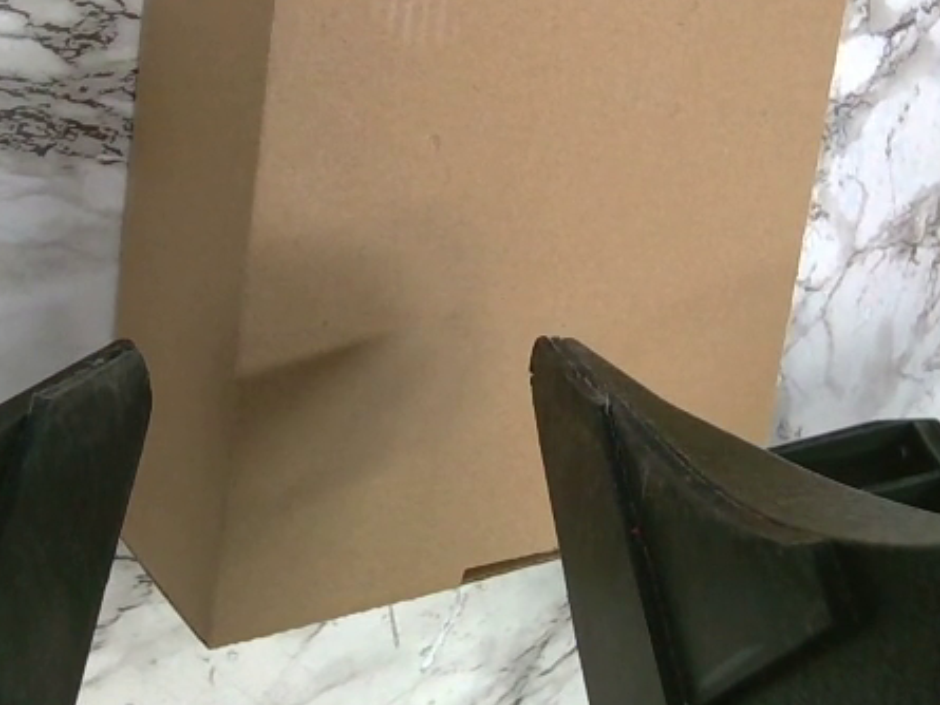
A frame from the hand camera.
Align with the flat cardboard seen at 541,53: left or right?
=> right
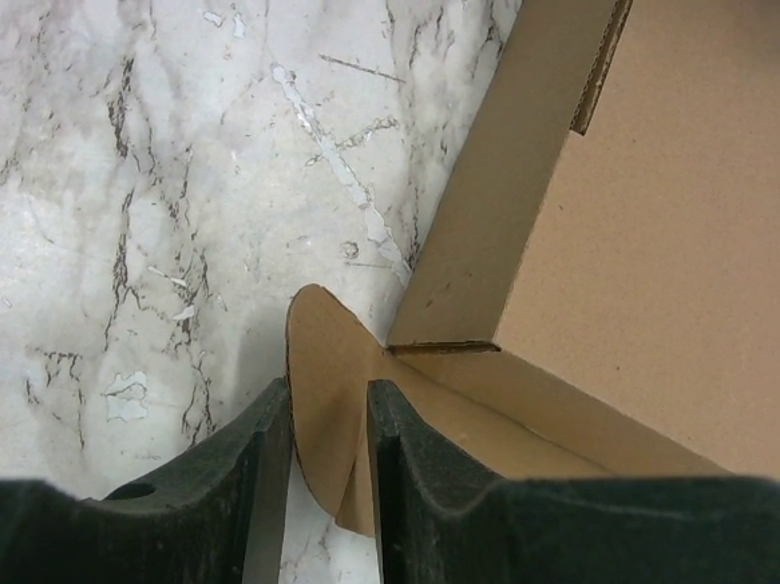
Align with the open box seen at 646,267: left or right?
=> right
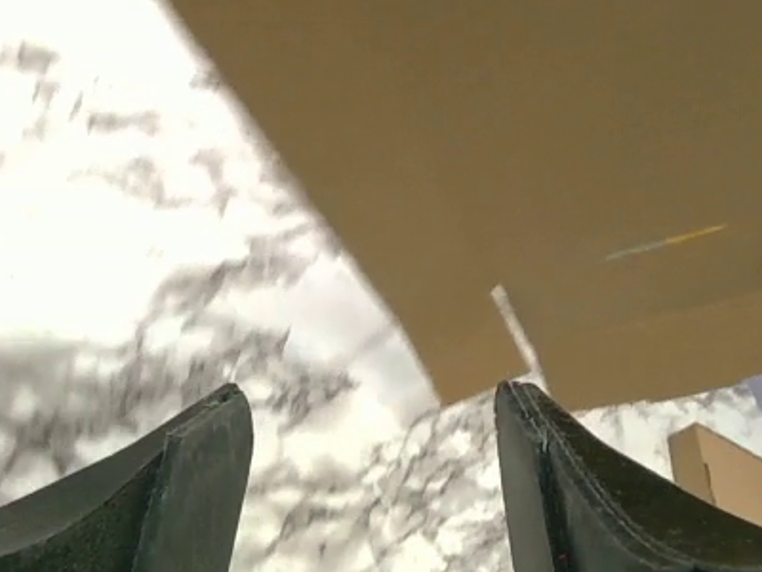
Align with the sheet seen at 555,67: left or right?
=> right
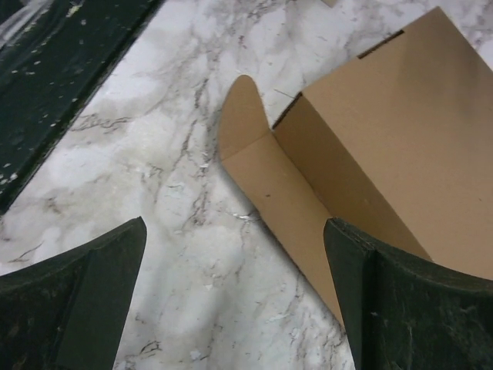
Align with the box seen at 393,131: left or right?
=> right
